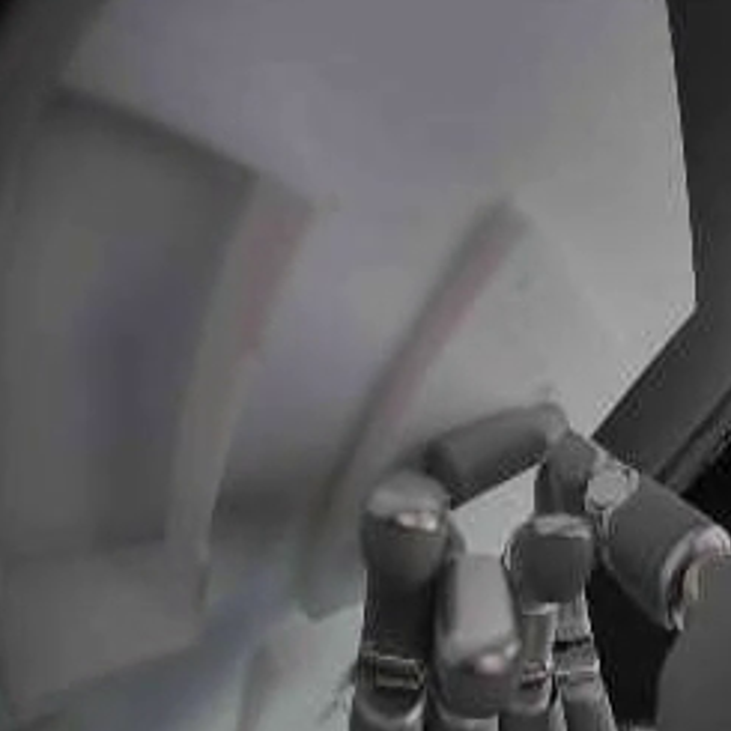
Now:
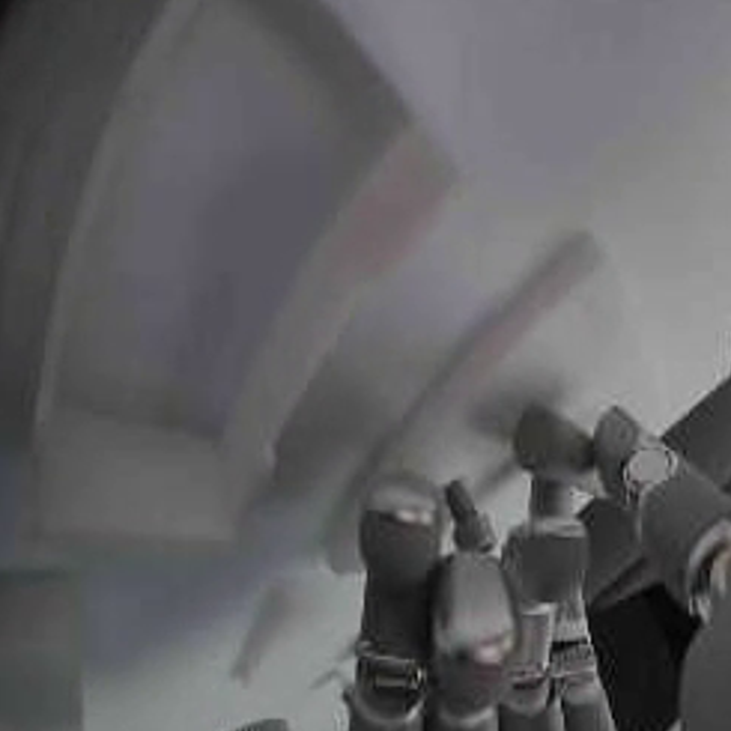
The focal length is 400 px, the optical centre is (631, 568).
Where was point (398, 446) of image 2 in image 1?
[346, 484]
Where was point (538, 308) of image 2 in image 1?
[464, 302]
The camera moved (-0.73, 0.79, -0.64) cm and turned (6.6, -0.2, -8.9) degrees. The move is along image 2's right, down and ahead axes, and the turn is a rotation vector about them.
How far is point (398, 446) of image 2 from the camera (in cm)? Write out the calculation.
Same point in image 1: (346, 484)
Lens distortion: too large to triangulate
Depth by eye ≈ 9.6 cm
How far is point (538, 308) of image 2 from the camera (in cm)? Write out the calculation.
Same point in image 1: (464, 302)
Lens distortion: too large to triangulate
Depth by eye ≈ 9.2 cm
